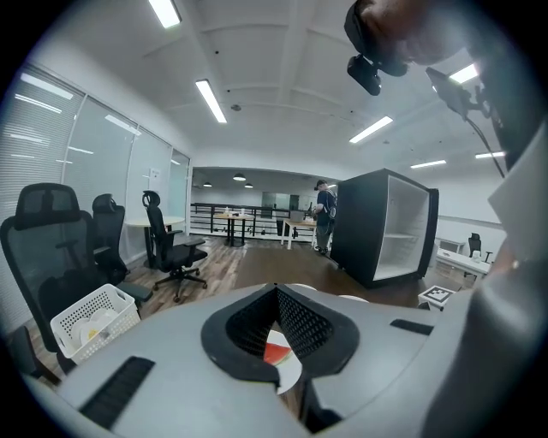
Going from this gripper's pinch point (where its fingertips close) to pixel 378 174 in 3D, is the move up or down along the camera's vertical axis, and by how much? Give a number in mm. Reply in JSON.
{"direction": "up", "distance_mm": 236}

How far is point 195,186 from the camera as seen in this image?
4208 mm

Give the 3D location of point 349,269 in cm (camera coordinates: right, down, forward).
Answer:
(38.3, 24.9, 57.0)

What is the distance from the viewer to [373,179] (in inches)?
17.41

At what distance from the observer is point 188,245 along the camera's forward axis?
1175mm

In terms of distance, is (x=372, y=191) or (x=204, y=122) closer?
(x=372, y=191)

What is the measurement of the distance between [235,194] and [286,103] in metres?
3.384

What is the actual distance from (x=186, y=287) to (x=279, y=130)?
4124mm

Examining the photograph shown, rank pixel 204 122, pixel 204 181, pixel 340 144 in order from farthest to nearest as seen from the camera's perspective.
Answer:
pixel 204 181
pixel 340 144
pixel 204 122

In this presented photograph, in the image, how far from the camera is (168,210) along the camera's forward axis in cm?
263.9

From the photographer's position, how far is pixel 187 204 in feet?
11.296

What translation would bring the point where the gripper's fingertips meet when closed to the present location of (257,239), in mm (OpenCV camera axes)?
(-520, 538, 3906)

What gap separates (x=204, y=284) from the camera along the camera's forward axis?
4.638 ft

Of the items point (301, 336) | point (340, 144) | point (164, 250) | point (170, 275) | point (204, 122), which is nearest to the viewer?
point (301, 336)

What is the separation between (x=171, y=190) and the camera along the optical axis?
2712 millimetres

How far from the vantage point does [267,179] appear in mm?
4673

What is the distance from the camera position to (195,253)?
4.434 feet

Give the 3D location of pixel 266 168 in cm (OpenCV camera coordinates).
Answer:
(-19.5, -149.7, 351.7)

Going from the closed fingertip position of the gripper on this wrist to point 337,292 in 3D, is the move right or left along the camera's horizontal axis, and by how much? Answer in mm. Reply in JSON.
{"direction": "right", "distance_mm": 241}

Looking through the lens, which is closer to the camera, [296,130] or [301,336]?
[301,336]

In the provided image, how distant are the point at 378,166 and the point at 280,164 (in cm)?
352.4

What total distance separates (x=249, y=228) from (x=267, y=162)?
2129 millimetres

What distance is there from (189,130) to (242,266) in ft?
13.918

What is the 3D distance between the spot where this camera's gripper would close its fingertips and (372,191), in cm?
55.7

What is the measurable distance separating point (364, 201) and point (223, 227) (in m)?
4.196

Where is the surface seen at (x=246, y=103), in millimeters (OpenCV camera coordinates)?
(-676, -2889, 2504)
